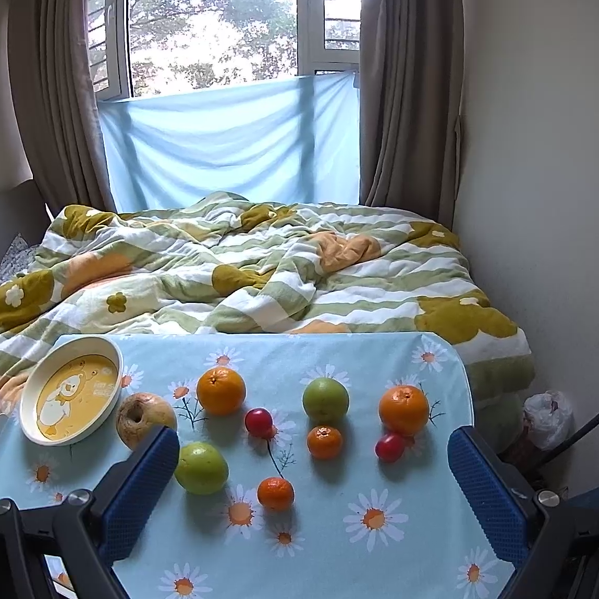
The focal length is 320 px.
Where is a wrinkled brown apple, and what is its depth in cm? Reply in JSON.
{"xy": [141, 412], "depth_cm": 30.1}
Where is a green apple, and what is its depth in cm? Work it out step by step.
Position in the image: (326, 395)
Opposite edges: (302, 400), (349, 400)
Apparent size = 349 - 302 = 47 px
Actual size ≈ 5.0 cm
Distance from the camera = focal length × actual size / apparent size = 320 × 5.0 / 47 = 34.0 cm
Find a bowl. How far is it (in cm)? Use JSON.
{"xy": [68, 395], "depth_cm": 37.0}
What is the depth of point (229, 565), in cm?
24.1
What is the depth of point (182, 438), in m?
0.344
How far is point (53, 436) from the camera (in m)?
0.318
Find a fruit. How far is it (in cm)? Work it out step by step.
Position in the image: (221, 391)
Opposite edges: (203, 408), (238, 373)
Apparent size = √((238 - 203)² + (408 - 373)²) = 49 px
Actual size ≈ 5.7 cm
Distance from the camera = focal length × actual size / apparent size = 320 × 5.7 / 49 = 37.2 cm
